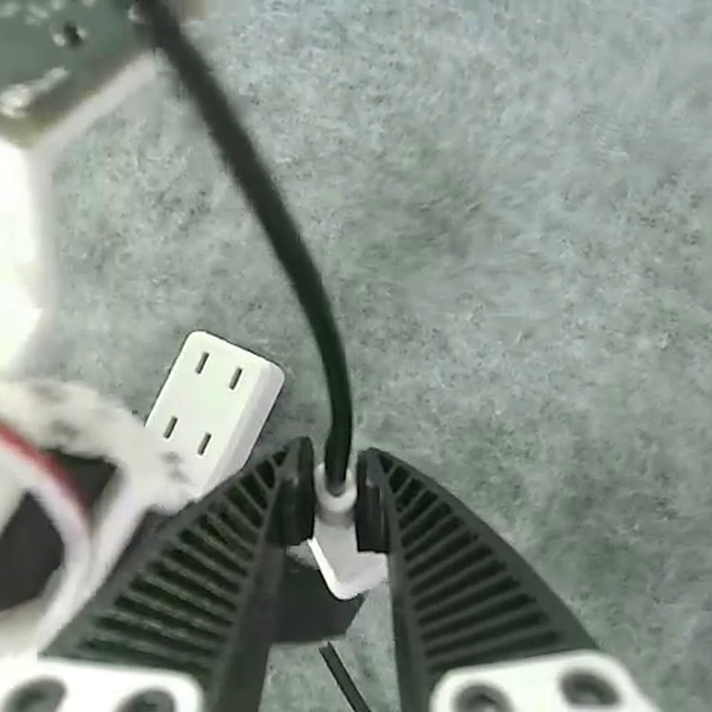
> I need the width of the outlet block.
0.035 meters
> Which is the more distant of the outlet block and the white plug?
the outlet block
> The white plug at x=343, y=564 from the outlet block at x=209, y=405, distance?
0.096 meters
